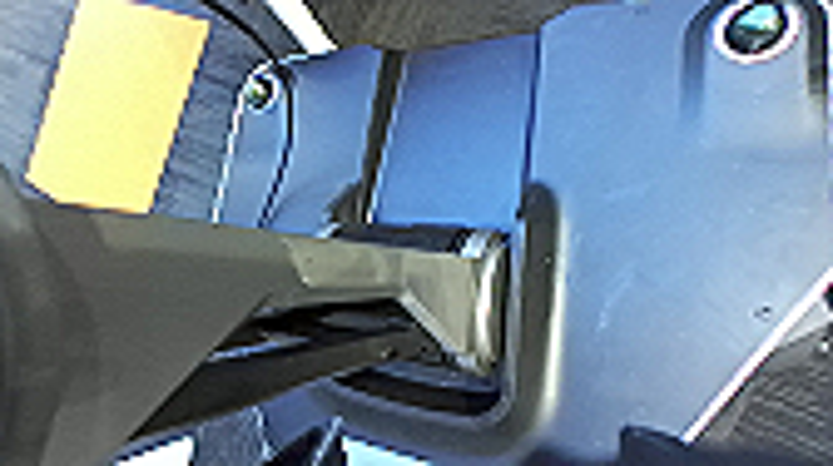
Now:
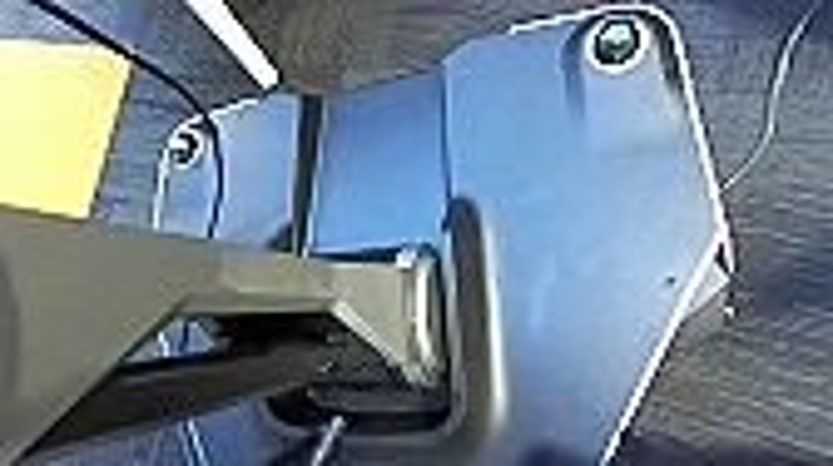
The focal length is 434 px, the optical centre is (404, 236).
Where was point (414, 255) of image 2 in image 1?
[483, 244]
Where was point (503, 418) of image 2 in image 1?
[551, 416]
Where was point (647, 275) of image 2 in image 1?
[738, 299]
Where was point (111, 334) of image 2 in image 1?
[203, 333]
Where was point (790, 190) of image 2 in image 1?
out of view
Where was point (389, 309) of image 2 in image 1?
[453, 300]
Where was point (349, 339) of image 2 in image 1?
[412, 326]
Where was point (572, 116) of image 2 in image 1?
[684, 108]
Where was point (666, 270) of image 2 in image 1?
[762, 298]
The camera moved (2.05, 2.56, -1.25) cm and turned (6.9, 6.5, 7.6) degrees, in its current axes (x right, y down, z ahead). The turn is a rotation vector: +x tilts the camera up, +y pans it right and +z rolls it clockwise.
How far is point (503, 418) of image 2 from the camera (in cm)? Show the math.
In image 1: (551, 416)
Lens distortion: small
With the camera's turn undone = (551, 416) rotated by (-6.9, -6.5, -7.6) degrees = (531, 454)
Shift in y = 454 - 418 = 36 px
Pixels from centre = 454 - 236 = 218 px
Depth = (focal length * move down - pixels from centre * move ahead) / shift = (434 * 2.56 - 218 * (-1.25)) / 36 = (1111.04 - (-272.5)) / 36 = 1383.54 / 36 = 38.4 cm
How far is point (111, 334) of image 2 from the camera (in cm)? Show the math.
In image 1: (203, 333)
Lens distortion: small
With the camera's turn undone = (203, 333) rotated by (-6.9, -6.5, -7.6) degrees = (150, 430)
Shift in y = 430 - 334 = 96 px
Pixels from centre = 430 - 236 = 194 px
Depth = (focal length * move down - pixels from centre * move ahead) / shift = (434 * 2.56 - 194 * (-1.25)) / 96 = (1111.04 - (-242.5)) / 96 = 1353.54 / 96 = 14.1 cm
